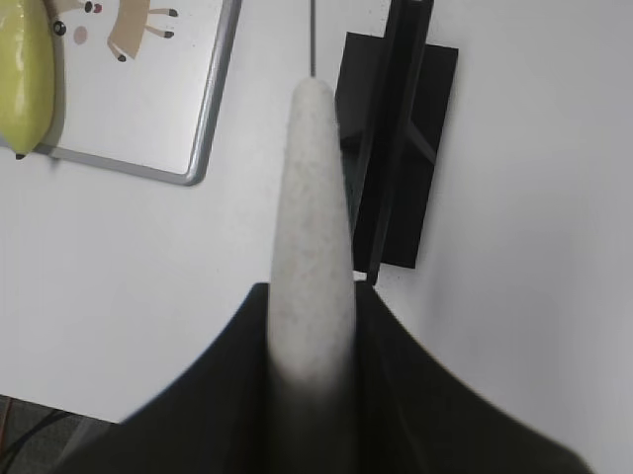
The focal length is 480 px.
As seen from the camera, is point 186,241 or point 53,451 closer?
point 186,241

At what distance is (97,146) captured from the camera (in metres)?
0.37

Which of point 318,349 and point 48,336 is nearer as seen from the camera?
point 318,349

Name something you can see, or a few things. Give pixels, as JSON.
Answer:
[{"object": "handle", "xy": [314, 226]}]

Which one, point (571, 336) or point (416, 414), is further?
point (571, 336)

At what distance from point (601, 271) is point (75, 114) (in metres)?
0.40

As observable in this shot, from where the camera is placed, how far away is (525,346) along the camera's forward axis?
342 mm

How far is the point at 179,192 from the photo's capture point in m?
0.37

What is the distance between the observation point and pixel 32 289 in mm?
386

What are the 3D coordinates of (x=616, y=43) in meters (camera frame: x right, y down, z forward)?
(0.199, -0.117, 0.327)

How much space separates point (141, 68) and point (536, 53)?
0.28 meters

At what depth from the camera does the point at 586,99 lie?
0.33m

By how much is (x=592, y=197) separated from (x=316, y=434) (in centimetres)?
31.3

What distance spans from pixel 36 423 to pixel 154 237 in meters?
1.18

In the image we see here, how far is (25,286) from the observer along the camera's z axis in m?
0.39

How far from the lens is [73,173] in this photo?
37.8cm

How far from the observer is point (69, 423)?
1.22 meters

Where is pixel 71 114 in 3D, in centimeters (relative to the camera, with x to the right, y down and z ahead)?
(-18.8, -8.0, 37.2)
